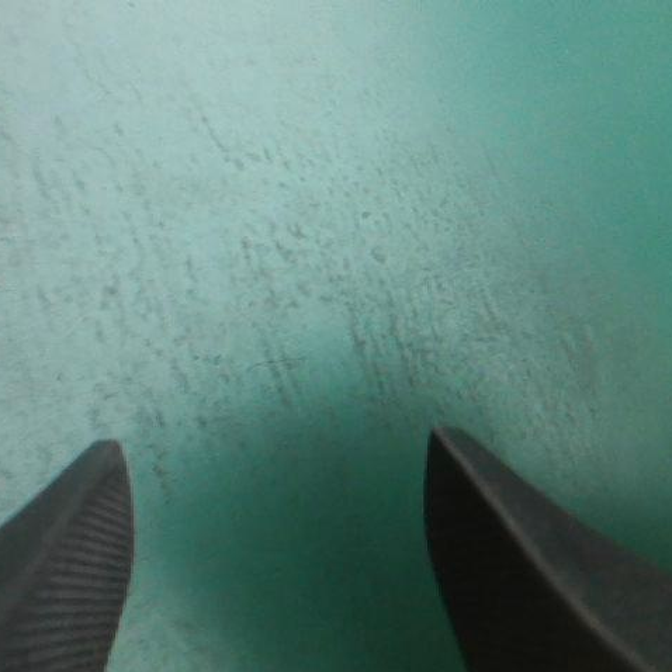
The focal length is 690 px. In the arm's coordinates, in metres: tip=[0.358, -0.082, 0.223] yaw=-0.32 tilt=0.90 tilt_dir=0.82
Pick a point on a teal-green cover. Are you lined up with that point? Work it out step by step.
Teal-green cover: at (249, 211)
Where the gripper would land if lowered vertically: (72, 562)
Offset right in the image ≈ 0.072 m
Offset up in the image ≈ 0.165 m
Image right, in the arm's axes = (cos(yaw), sin(yaw)) = (cos(-0.32), sin(-0.32)) = (0.949, -0.315)
Image up, in the arm's axes = (-sin(yaw), cos(yaw)) = (0.315, 0.949)
Move = offset right · image right + offset up · image up = 0.072 · (0.949, -0.315) + 0.165 · (0.315, 0.949) = (0.120, 0.134) m
Target = tip + move = (0.358, -0.082) + (0.120, 0.134) = (0.478, 0.052) m
Length of the move = √(0.120² + 0.134²) = 0.180 m
Lined up (within 0.02 m)? 0.180 ≥ 0.02, so no
